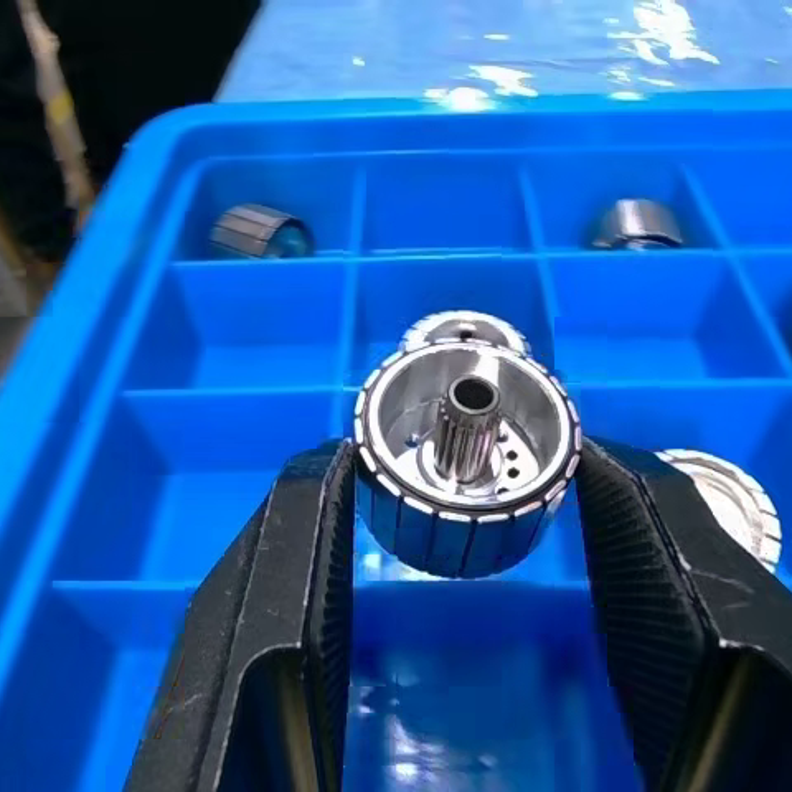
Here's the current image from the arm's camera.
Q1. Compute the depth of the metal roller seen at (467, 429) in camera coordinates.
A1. 3.5 in

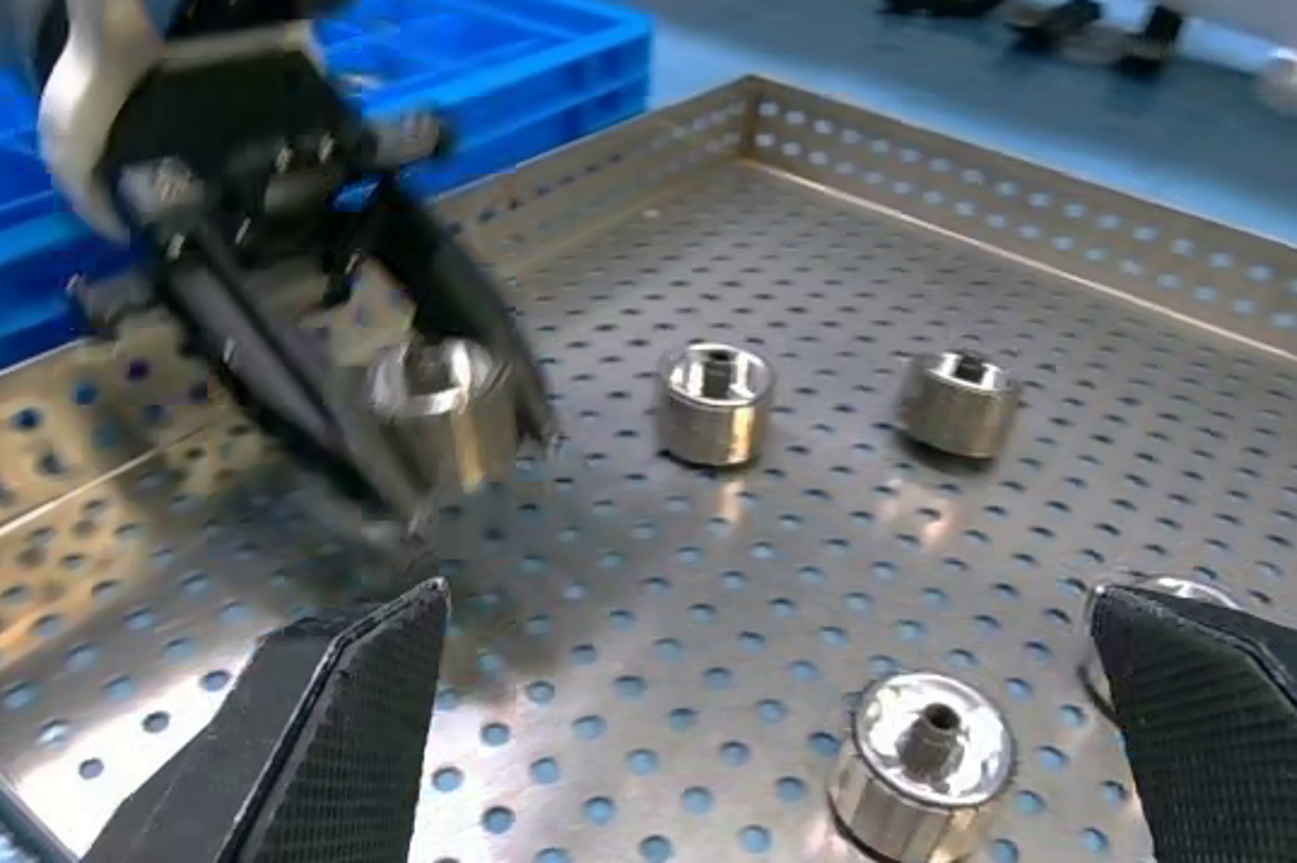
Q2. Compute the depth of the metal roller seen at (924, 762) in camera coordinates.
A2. 7.6 in

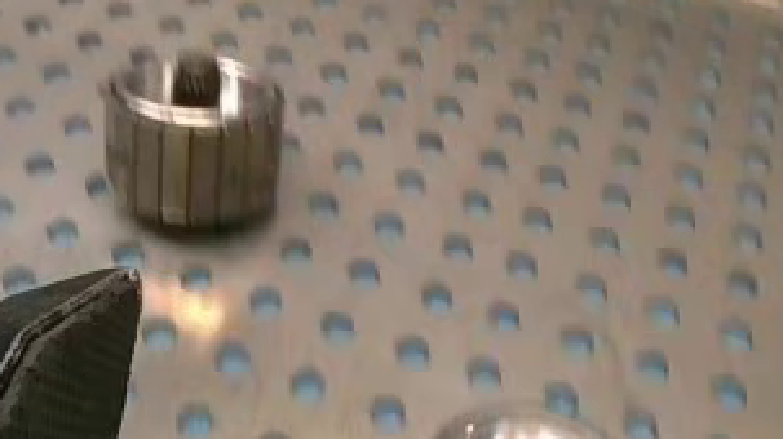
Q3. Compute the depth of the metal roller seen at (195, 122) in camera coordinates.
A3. 7.5 in

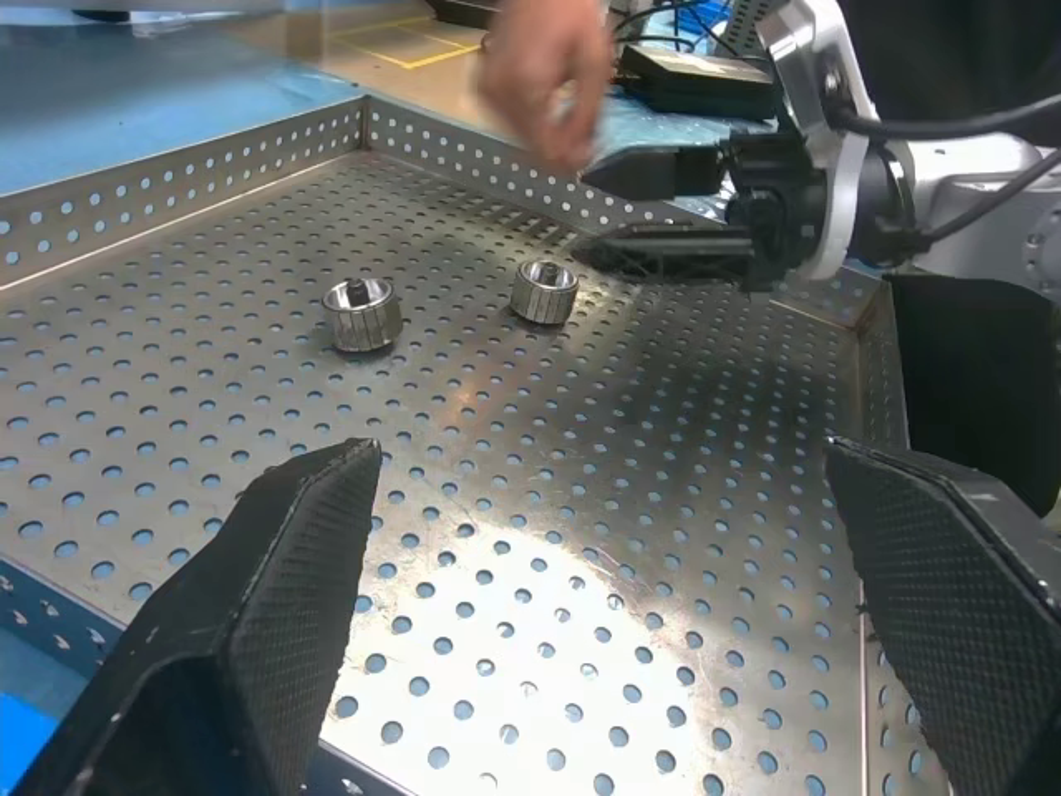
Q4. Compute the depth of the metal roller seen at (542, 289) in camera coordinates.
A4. 13.5 in

